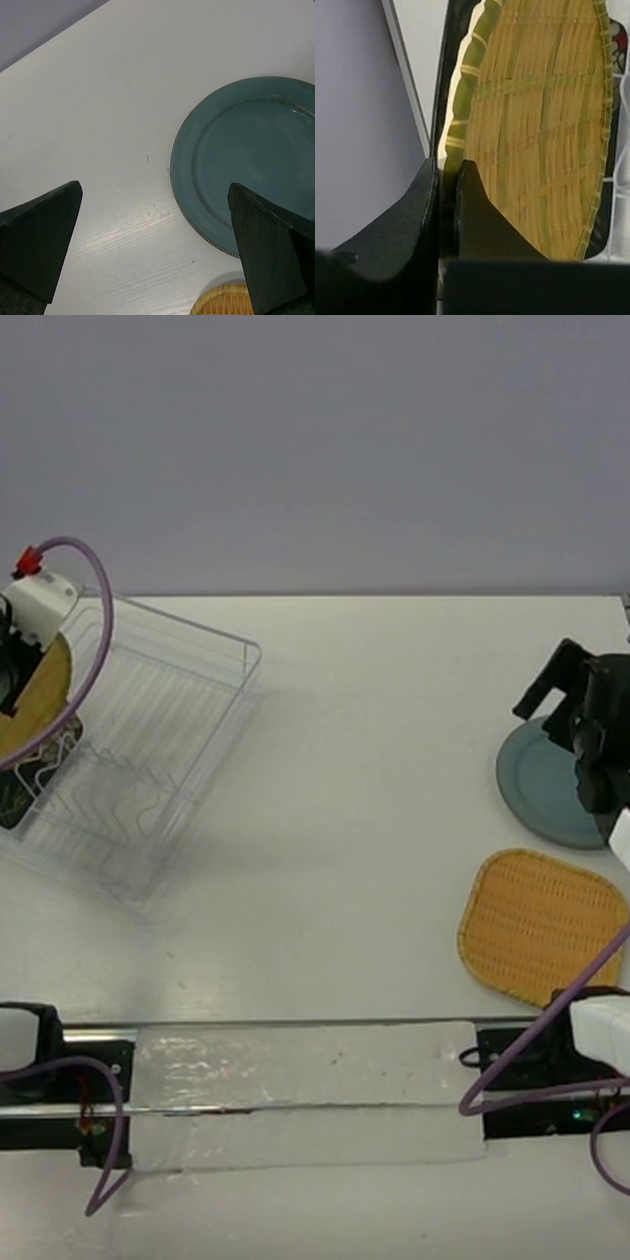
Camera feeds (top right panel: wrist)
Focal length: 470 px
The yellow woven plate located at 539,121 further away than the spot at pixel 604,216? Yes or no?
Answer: No.
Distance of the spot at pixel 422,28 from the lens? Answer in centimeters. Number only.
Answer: 52.8
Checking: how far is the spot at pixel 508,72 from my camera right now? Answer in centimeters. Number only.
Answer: 18.9
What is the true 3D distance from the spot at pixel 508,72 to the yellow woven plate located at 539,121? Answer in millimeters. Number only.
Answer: 40
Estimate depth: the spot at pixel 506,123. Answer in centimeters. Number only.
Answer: 19.6
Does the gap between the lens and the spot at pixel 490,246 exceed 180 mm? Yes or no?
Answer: No.
